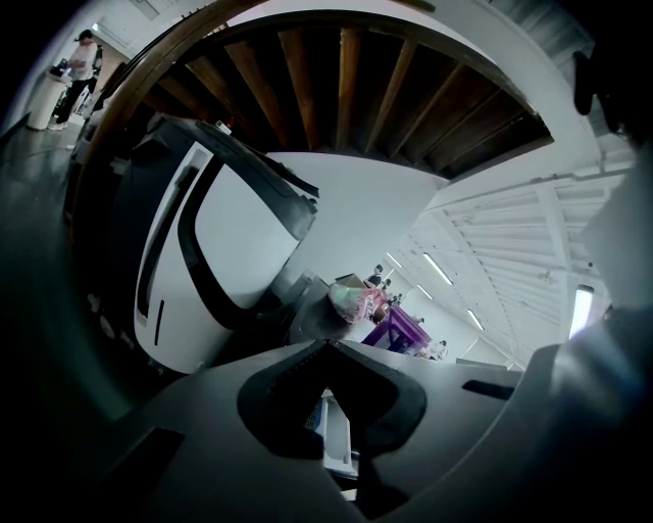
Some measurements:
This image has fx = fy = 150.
Identify the one closer to the camera: pixel (398, 157) or pixel (307, 306).
Pixel (307, 306) is nearer the lens.
Which is further into the scene, pixel (256, 194) or pixel (317, 262)?
It's pixel (317, 262).
How far away does pixel (441, 152) sit from the point where this was shot?
It's 3.6 feet away.
How far from pixel (256, 194) is pixel (405, 203)?
Around 5.4 feet.
How much distance lies between pixel (317, 262) and pixel (410, 209), point to point?
I get 3.9 feet.
What's the distance to pixel (410, 209) from the camera position?
I'd say 5.0 feet.
